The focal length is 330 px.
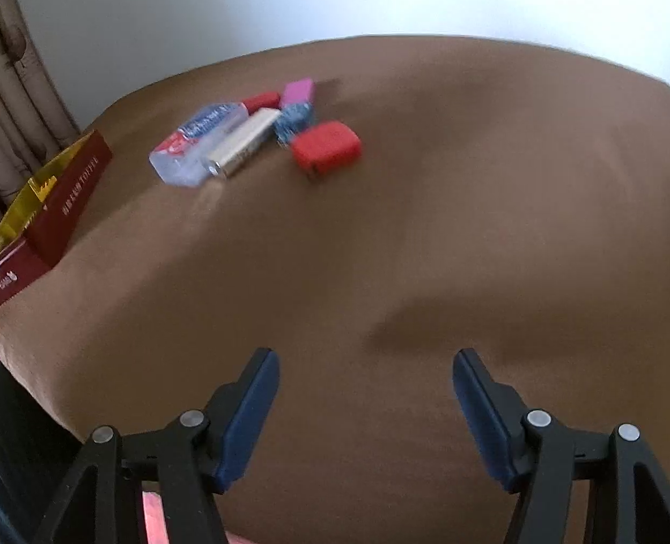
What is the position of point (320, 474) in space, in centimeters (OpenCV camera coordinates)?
(-0.9, 9.5, 13.5)

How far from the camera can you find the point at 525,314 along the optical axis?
15.3 cm

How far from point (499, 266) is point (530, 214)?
0.165 ft

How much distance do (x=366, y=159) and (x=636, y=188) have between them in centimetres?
22.8

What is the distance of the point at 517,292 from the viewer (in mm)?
161

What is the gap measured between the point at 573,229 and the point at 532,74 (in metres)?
0.26

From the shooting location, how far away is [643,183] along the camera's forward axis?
173 mm

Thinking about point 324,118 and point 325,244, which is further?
point 324,118

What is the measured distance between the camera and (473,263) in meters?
0.18

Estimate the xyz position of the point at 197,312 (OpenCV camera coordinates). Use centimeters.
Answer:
(-9.1, 2.7, 20.4)

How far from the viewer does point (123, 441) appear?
69mm

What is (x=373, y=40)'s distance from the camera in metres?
0.45

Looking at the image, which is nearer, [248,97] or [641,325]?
[641,325]

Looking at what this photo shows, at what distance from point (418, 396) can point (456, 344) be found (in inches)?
1.30

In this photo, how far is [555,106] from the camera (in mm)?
250

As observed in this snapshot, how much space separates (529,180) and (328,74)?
306 mm

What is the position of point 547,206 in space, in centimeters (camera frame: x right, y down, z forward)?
(14.3, -4.4, 18.7)

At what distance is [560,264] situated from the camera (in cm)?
16.2

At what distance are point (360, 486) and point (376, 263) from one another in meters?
0.12

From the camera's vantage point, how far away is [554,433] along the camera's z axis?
6.2 cm

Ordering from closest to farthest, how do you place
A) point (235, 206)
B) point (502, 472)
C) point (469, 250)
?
point (502, 472) < point (469, 250) < point (235, 206)

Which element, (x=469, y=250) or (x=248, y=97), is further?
(x=248, y=97)

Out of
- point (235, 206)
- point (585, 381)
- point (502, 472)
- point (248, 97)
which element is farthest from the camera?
point (248, 97)
